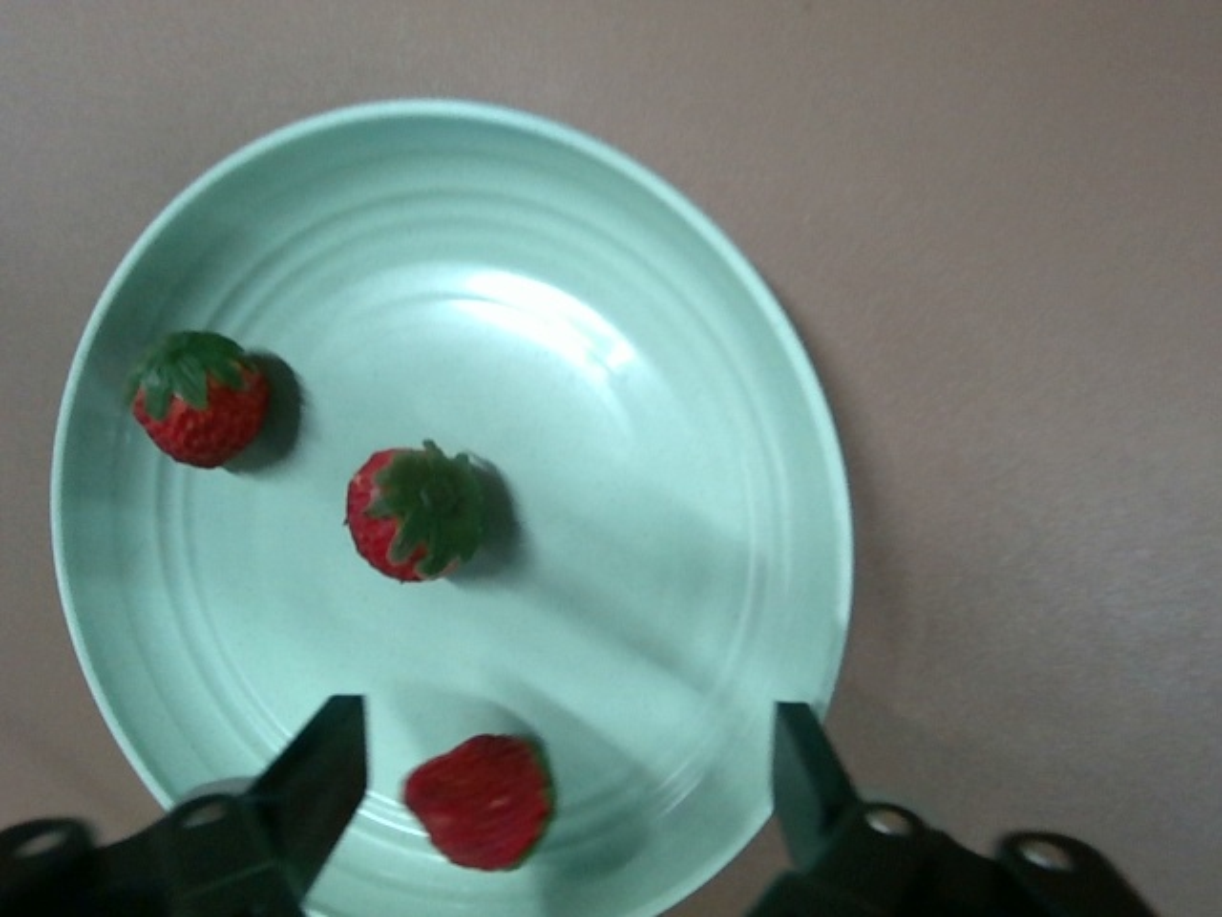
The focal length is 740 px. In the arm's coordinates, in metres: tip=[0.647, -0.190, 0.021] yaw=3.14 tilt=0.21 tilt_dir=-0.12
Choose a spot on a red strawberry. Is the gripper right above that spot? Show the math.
Red strawberry: at (482, 801)
Going straight down, the gripper lands at: (590, 715)
Gap right in the picture ≈ -0.023 m
Gap up in the picture ≈ -0.017 m
Picture right, in the arm's axes = (cos(yaw), sin(yaw)) = (cos(3.14), sin(3.14)) = (-1.000, 0.002)
Picture up, in the arm's axes = (-sin(yaw), cos(yaw)) = (-0.002, -1.000)
Move = gap right · picture right + gap up · picture up = -0.023 · (-1.000, 0.002) + (-0.017) · (-0.002, -1.000) = (0.023, 0.017) m
Goal = tip + move = (0.647, -0.190) + (0.023, 0.017) = (0.670, -0.173) m
Distance to move = √(0.023² + 0.017²) = 0.029 m
Lined up (within 0.02 m)? 0.029 ≥ 0.02, so no
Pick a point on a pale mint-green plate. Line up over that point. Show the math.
Pale mint-green plate: at (468, 277)
Going straight down, the gripper lands at: (590, 715)
Gap right in the picture ≈ -0.027 m
Gap up in the picture ≈ 0.107 m
Picture right, in the arm's axes = (cos(yaw), sin(yaw)) = (cos(3.14), sin(3.14)) = (-1.000, 0.002)
Picture up, in the arm's axes = (-sin(yaw), cos(yaw)) = (-0.002, -1.000)
Move = gap right · picture right + gap up · picture up = -0.027 · (-1.000, 0.002) + 0.107 · (-0.002, -1.000) = (0.027, -0.107) m
Goal = tip + move = (0.647, -0.190) + (0.027, -0.107) = (0.674, -0.297) m
Distance to move = √(0.027² + (-0.107)²) = 0.110 m
Lined up before moving (within 0.02 m)? 0.110 ≥ 0.02, so no
